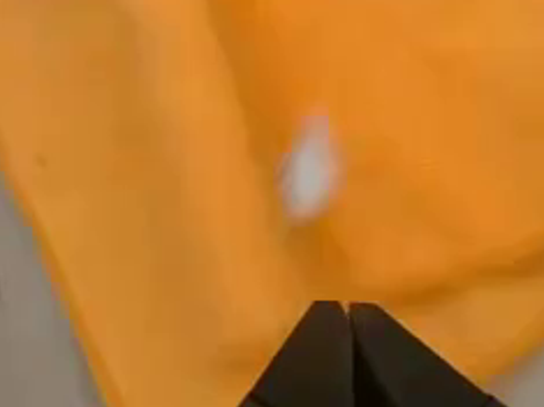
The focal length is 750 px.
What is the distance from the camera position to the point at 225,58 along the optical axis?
25.7cm

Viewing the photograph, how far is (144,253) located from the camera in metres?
0.25

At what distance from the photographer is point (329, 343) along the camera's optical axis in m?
0.09

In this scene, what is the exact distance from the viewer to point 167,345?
0.776ft

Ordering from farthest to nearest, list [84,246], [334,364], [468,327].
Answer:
1. [84,246]
2. [468,327]
3. [334,364]

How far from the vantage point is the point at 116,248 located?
0.26 m

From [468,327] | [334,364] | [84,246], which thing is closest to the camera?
[334,364]

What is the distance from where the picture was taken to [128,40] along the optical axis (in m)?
0.28

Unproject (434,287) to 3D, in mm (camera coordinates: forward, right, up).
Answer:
(211, 46, -24)

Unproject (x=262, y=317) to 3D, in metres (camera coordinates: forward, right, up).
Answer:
(0.223, -0.003, -0.034)

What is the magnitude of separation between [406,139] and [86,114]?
12.1cm

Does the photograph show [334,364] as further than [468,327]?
No

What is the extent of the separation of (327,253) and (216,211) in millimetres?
39

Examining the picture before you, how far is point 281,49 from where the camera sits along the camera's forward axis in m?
0.25

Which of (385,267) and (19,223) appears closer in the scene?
(385,267)

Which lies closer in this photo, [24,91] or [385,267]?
[385,267]

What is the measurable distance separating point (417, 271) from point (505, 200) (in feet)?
0.11

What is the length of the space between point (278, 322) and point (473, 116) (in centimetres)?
8.5

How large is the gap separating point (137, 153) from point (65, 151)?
32 mm

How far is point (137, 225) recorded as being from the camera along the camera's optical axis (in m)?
0.25

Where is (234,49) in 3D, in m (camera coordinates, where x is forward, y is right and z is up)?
(0.258, -0.013, 0.053)

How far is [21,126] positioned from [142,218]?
0.07 m

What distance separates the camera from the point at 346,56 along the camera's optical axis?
246mm
